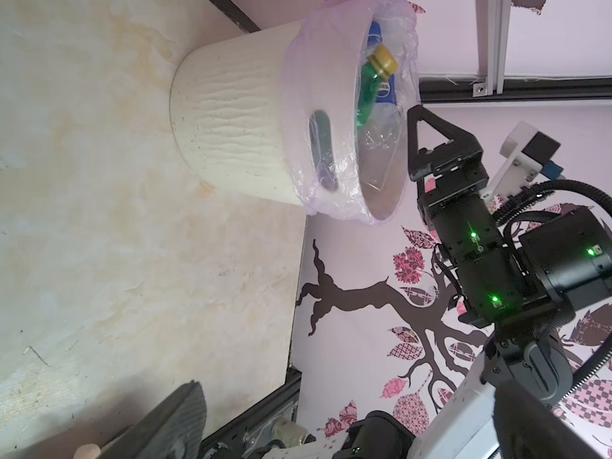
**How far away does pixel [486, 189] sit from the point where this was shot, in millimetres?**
Depth: 302 mm.

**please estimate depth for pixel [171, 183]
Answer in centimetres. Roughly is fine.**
It's roughly 49 cm from the lens.

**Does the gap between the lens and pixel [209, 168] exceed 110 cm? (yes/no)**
No

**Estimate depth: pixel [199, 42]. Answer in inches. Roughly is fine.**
The depth is 19 in.

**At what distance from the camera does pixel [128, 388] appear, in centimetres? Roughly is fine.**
Its depth is about 48 cm.

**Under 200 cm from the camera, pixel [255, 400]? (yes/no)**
Yes

